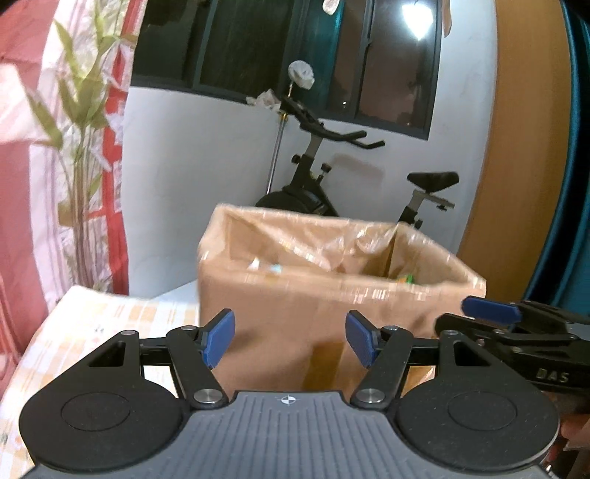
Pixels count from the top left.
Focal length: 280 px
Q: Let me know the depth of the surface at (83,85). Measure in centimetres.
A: about 36.7 centimeters
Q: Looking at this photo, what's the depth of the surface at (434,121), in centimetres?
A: about 117.1 centimeters
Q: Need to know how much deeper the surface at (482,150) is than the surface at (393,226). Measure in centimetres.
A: about 64.7 centimeters
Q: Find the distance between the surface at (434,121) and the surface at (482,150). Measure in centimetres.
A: about 29.3 centimeters
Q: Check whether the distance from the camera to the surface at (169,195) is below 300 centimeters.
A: yes
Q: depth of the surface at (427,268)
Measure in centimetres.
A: about 34.2 centimeters
